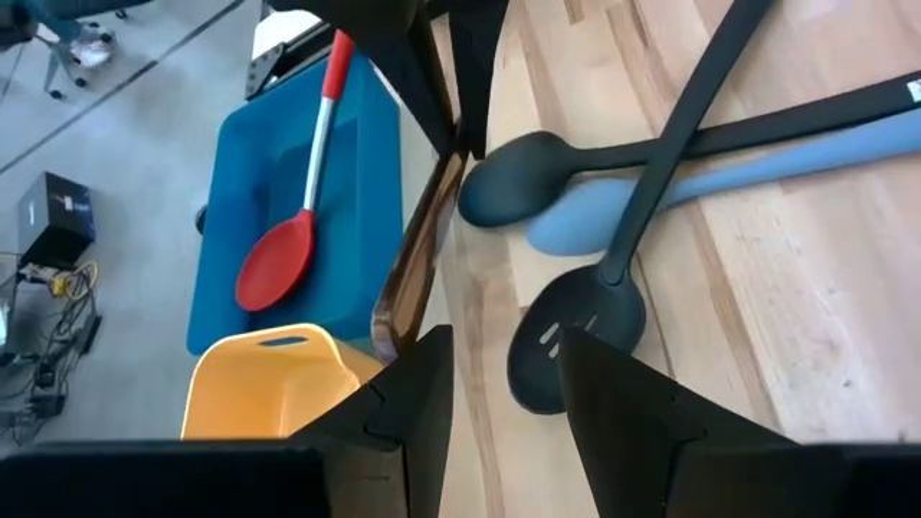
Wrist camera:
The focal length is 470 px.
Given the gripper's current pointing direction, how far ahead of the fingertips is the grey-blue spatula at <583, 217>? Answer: Approximately 0.211 metres.
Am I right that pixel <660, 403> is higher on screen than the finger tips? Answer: No.
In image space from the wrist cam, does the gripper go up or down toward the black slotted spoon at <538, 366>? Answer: Down.
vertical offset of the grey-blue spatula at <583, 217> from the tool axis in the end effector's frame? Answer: Down by 0.024 metres.
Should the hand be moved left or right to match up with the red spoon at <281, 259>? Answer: Left.
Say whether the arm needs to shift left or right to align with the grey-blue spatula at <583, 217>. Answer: Right.
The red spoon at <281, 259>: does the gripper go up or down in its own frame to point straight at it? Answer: Down.
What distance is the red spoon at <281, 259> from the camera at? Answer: Approximately 0.437 metres.
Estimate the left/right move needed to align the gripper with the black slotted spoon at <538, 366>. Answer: Right by 0.035 metres.
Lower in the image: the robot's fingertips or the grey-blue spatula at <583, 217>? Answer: The robot's fingertips.
